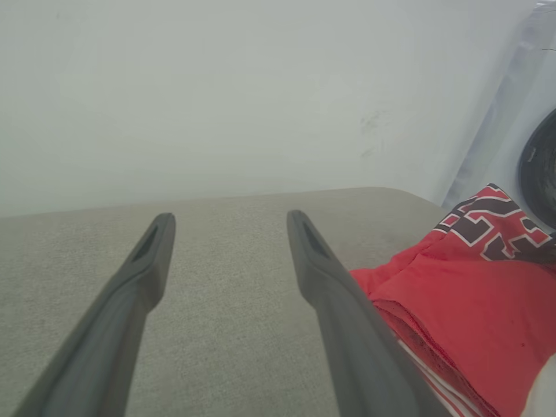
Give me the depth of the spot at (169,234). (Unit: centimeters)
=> about 9.1cm
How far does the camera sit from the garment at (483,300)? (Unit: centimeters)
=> about 29.4cm
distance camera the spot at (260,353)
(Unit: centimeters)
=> about 23.2cm
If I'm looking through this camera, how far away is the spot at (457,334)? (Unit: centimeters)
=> about 26.7cm
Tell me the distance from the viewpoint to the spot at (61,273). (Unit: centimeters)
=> about 25.6cm
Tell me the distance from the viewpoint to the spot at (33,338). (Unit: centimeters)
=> about 19.5cm
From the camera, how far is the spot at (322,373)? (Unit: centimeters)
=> about 23.0cm
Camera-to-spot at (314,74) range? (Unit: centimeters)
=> about 66.8cm
